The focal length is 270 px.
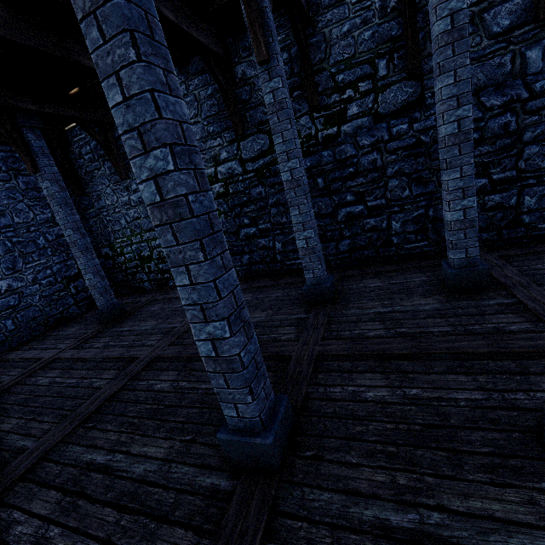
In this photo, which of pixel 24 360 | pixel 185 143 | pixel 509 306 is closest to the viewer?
pixel 185 143

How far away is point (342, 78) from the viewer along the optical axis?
6121mm

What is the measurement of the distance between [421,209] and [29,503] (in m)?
7.48

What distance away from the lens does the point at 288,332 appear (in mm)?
4590

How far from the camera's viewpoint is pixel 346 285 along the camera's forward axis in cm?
586

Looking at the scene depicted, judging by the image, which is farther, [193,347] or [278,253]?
[278,253]

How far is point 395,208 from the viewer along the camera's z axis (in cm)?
620

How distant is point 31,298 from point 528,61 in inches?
526

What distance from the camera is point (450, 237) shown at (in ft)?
14.0

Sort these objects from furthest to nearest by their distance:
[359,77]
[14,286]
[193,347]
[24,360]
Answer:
1. [14,286]
2. [24,360]
3. [359,77]
4. [193,347]

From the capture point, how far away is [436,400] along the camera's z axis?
103 inches

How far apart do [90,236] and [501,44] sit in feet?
40.8

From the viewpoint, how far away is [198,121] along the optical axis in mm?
7531

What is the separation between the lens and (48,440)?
3.47m

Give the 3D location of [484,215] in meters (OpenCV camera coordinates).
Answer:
(4.37, -1.17, 5.63)

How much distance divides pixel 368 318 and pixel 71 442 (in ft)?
14.3

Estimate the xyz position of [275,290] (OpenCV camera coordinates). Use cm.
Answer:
(7, 45, 668)

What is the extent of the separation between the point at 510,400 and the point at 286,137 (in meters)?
4.40

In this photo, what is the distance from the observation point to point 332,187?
655 cm

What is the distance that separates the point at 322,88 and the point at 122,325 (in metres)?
7.67

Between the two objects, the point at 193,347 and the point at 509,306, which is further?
the point at 193,347

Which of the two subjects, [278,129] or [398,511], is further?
[278,129]

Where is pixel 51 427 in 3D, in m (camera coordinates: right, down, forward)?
(-3.06, 2.14, 3.78)
